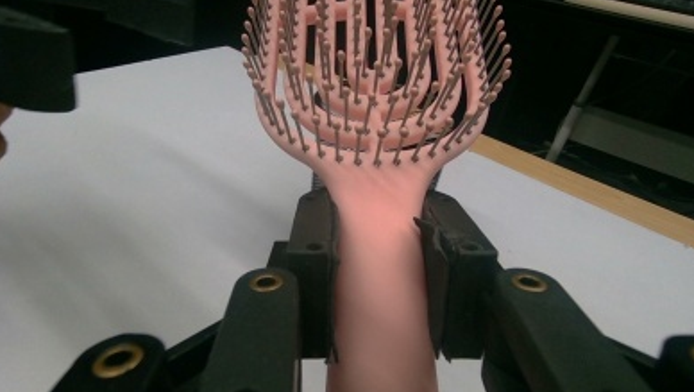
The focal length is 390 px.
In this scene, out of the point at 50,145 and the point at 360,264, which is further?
the point at 50,145

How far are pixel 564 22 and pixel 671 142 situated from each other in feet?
2.60

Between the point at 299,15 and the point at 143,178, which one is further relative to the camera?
the point at 143,178

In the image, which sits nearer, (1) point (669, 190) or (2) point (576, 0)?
(2) point (576, 0)

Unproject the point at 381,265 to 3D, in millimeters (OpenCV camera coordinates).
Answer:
(7, 14, 78)

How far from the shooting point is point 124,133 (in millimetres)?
352

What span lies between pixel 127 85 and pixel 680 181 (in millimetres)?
2124

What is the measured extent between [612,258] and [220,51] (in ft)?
1.76

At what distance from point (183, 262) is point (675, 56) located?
1.67m

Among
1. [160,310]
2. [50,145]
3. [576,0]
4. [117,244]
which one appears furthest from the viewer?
[576,0]

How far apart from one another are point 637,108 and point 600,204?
133.7cm

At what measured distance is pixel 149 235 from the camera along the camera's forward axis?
10.11 inches

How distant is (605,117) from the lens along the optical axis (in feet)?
4.80

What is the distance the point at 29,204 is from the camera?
0.26m

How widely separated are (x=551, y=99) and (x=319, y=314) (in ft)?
5.64

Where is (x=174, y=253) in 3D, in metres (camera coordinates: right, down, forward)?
(-0.111, 0.037, 0.247)

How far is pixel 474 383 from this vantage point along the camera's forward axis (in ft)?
0.67

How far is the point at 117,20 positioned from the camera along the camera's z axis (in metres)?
0.17

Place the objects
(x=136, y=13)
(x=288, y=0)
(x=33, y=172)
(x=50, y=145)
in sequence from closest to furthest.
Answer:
(x=288, y=0) < (x=136, y=13) < (x=33, y=172) < (x=50, y=145)

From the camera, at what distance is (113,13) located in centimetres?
17.2

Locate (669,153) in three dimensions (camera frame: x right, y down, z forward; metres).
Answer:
(1.152, -0.153, 1.397)

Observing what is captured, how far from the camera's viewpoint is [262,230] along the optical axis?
277 millimetres

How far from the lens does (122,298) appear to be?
215 mm
